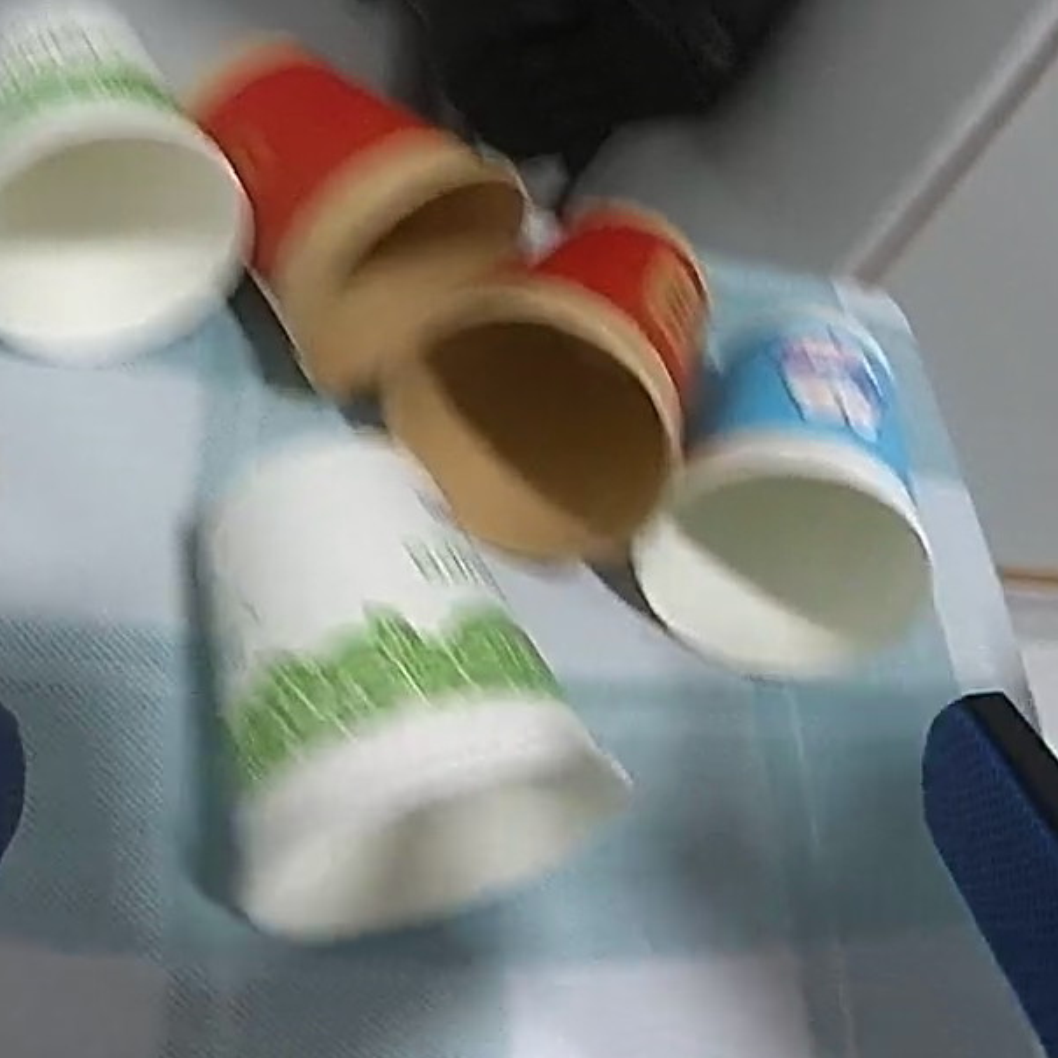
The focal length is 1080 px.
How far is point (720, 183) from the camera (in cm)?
58.6
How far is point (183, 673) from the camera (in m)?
0.22
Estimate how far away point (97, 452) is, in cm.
24.3
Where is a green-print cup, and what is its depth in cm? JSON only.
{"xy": [386, 687], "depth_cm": 16.7}
